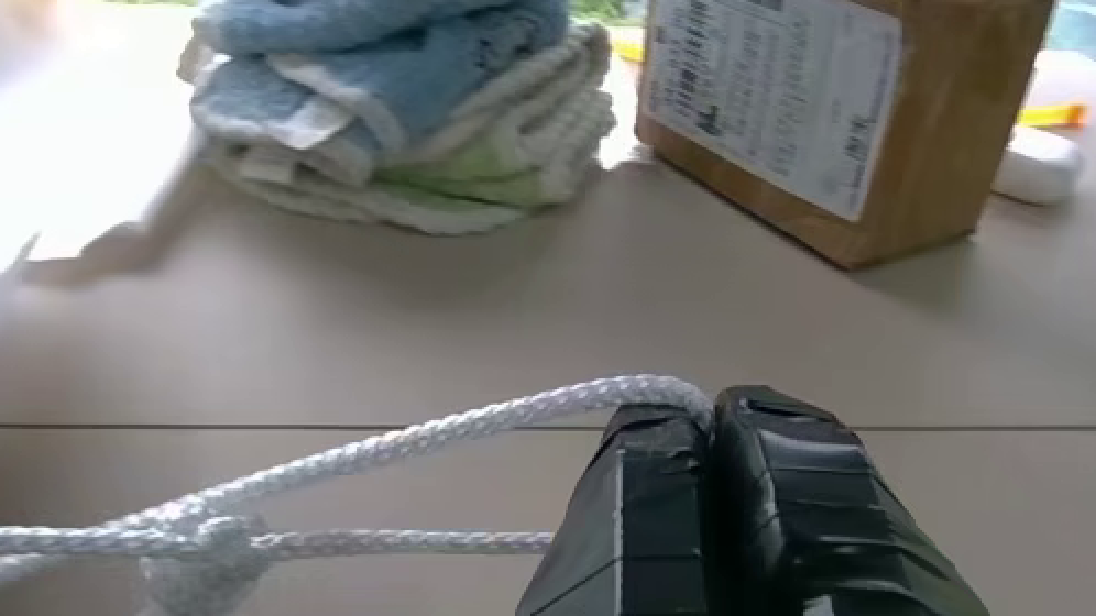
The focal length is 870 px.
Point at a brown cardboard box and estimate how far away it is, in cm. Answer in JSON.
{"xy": [855, 16], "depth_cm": 28.1}
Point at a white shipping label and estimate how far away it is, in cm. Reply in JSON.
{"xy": [775, 73], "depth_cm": 31.2}
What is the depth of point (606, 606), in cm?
6.1
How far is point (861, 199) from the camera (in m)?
0.30
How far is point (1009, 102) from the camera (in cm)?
31.7
